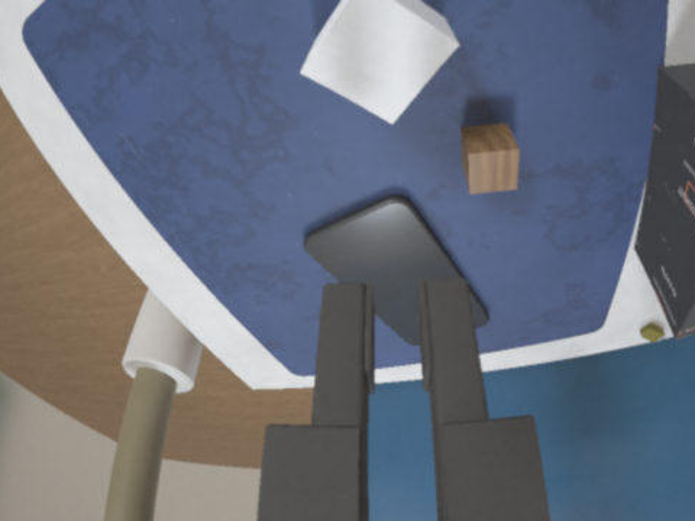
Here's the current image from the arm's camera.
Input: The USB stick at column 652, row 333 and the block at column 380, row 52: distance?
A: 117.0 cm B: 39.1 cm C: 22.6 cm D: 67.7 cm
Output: B
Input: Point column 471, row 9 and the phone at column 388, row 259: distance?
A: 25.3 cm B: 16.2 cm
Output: B
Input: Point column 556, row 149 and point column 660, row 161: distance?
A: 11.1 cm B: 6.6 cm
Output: B
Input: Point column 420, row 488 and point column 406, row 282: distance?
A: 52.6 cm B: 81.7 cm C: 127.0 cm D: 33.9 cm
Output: A
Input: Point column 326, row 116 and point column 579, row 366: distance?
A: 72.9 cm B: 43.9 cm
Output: A
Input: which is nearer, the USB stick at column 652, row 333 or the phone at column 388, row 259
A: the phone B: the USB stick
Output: A
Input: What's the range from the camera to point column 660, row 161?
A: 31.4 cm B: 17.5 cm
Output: B
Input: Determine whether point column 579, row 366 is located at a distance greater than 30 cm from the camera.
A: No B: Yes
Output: B
